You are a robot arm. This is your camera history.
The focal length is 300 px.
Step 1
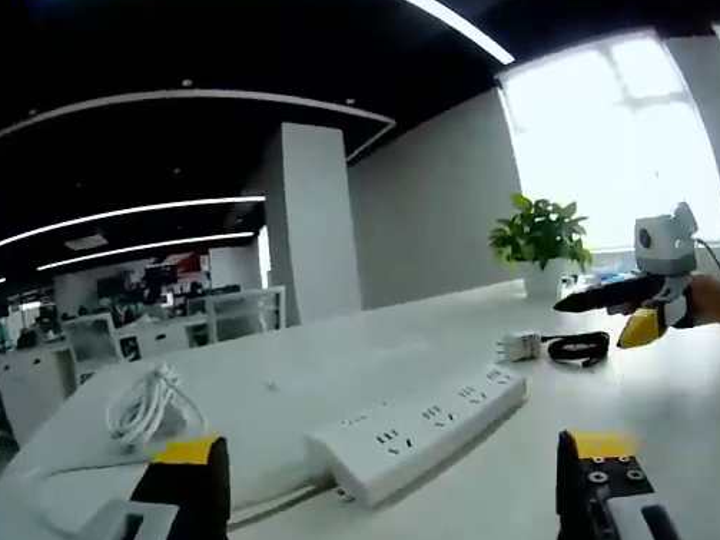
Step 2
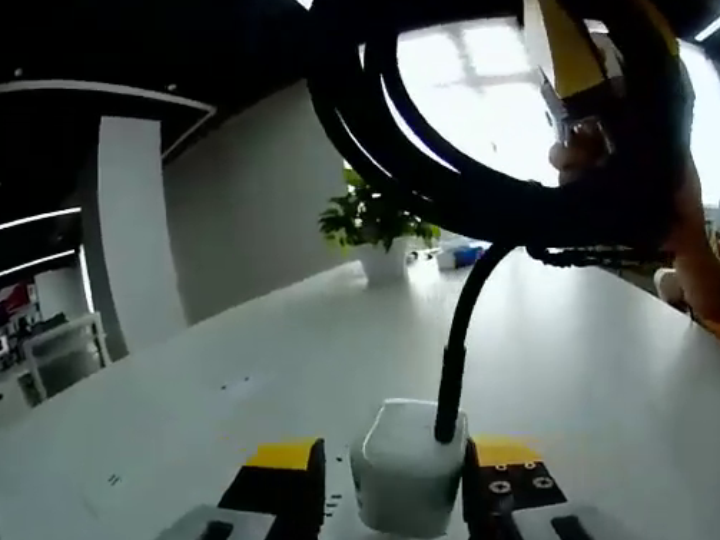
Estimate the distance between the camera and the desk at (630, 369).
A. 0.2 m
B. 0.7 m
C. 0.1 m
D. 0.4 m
A
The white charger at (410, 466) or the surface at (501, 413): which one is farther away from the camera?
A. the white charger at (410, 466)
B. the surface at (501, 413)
B
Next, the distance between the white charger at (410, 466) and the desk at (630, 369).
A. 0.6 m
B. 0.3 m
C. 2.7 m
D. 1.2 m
B
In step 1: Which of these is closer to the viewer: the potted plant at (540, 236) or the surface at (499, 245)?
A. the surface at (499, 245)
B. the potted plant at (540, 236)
B
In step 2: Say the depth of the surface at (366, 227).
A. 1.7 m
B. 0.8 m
B
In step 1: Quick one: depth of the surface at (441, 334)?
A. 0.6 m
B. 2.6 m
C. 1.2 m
A
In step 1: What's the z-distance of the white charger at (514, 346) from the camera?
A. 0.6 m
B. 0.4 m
B
